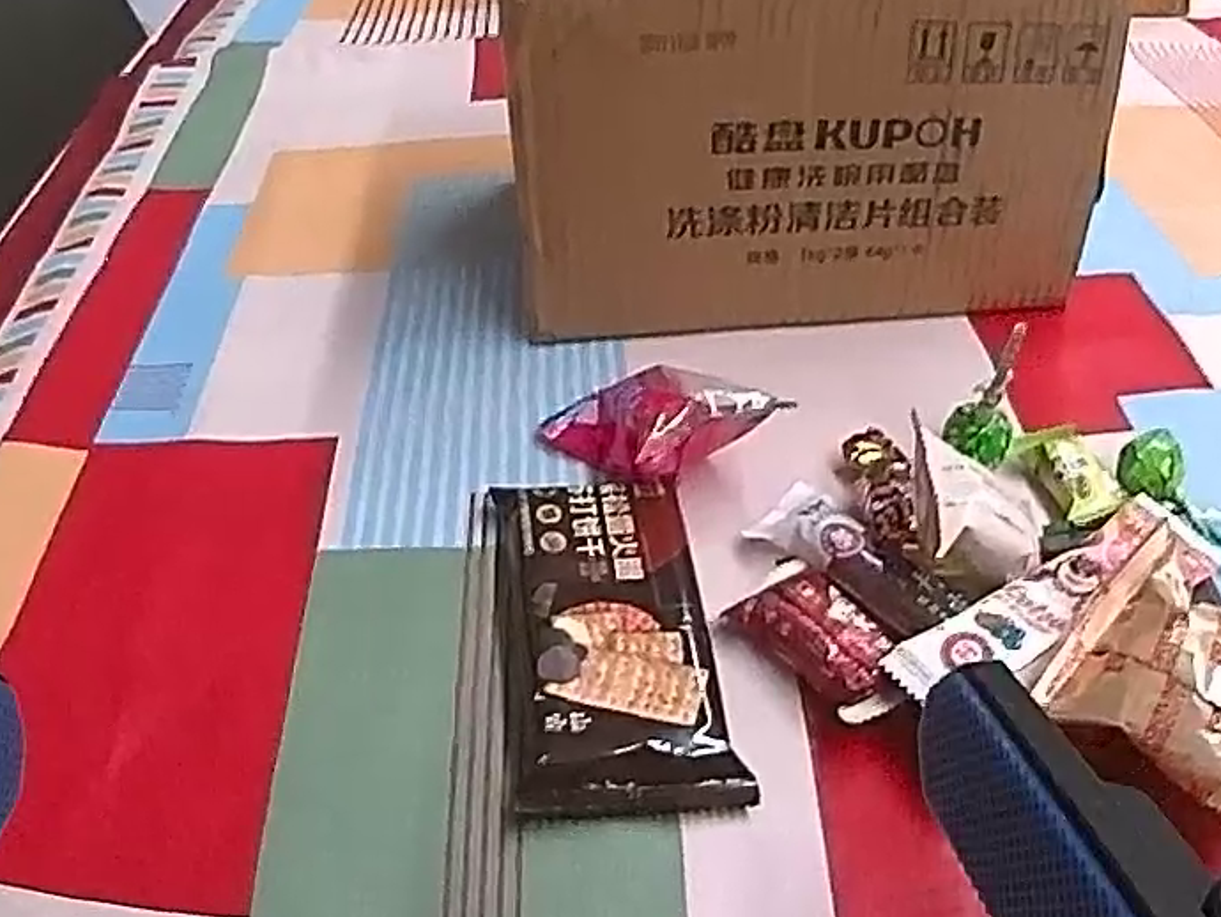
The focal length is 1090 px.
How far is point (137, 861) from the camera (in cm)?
26.3
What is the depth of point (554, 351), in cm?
42.5
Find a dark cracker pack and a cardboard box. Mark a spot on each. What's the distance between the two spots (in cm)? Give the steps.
Dark cracker pack: at (606, 631), depth ≈ 29.7 cm
Cardboard box: at (821, 96), depth ≈ 35.4 cm
Offset in the image plane ≈ 18.6 cm
Depth offset = 35.4 - 29.7 = 5.7 cm
Straight-line distance = √(offset in the image plane² + depth offset²) = √(18.6² + 5.7²) = 19.5 cm
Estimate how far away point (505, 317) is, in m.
0.45
